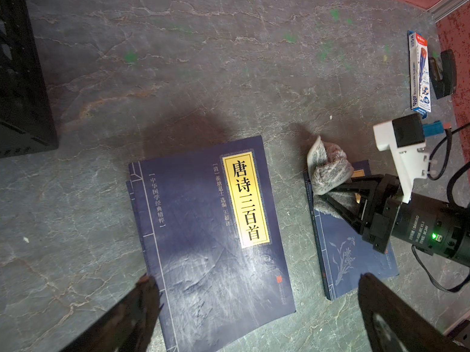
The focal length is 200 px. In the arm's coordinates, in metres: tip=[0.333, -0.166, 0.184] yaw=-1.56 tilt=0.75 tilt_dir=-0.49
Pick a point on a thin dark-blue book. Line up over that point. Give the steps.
Thin dark-blue book: at (354, 256)
Where the gripper would land: (210, 244)
Offset right in the picture ≈ 0.241 m
Offset up in the picture ≈ -0.040 m
Picture right, in the arm's axes = (cos(yaw), sin(yaw)) = (cos(-1.56), sin(-1.56)) = (0.011, -1.000)
Picture up, in the arm's axes = (-sin(yaw), cos(yaw)) = (1.000, 0.011)
Move = offset right × picture right + offset up × picture up = 0.241 × (0.011, -1.000) + (-0.040) × (1.000, 0.011) = (-0.037, -0.241) m
New position = tip + move = (0.333, -0.166) + (-0.037, -0.241) = (0.296, -0.407) m
Length of the move = √((-0.037)² + (-0.241)²) = 0.244 m
Lined up to begin with (within 0.02 m)? 0.244 ≥ 0.02, so no
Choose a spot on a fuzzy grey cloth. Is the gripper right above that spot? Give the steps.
Fuzzy grey cloth: at (329, 172)
Where the gripper would land: (210, 244)
Offset right in the picture ≈ 0.157 m
Offset up in the picture ≈ 0.078 m
Picture right, in the arm's axes = (cos(yaw), sin(yaw)) = (cos(-1.56), sin(-1.56)) = (0.011, -1.000)
Picture up, in the arm's axes = (-sin(yaw), cos(yaw)) = (1.000, 0.011)
Move = offset right × picture right + offset up × picture up = 0.157 × (0.011, -1.000) + 0.078 × (1.000, 0.011) = (0.080, -0.156) m
New position = tip + move = (0.333, -0.166) + (0.080, -0.156) = (0.413, -0.322) m
Length of the move = √(0.080² + (-0.156)²) = 0.175 m
Lined up (within 0.02 m)? 0.175 ≥ 0.02, so no
